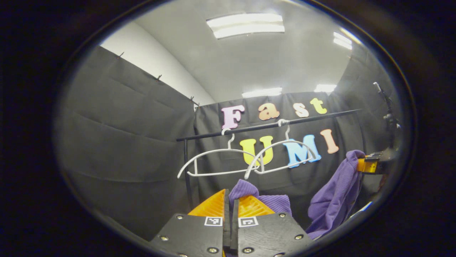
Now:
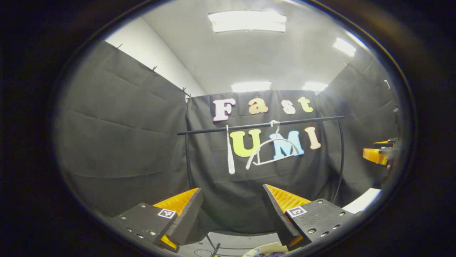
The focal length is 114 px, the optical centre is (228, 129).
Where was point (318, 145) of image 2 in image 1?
[336, 148]
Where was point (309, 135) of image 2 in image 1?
[325, 138]
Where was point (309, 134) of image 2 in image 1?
[325, 137]
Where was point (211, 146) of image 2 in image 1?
[220, 156]
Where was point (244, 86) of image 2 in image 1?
[255, 93]
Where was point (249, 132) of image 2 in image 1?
[260, 139]
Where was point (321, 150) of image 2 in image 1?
[339, 155]
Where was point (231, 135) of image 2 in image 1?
[240, 143]
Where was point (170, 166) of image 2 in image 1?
[175, 175]
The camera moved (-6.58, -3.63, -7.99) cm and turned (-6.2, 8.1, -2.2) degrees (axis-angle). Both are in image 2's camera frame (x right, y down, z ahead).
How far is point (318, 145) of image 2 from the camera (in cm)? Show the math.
Match in image 1: (336, 148)
Lens distortion: too large to triangulate
Depth by eye ≈ 99.7 cm
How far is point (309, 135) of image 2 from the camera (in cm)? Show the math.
Match in image 1: (325, 138)
Lens distortion: too large to triangulate
Depth by eye ≈ 106.5 cm
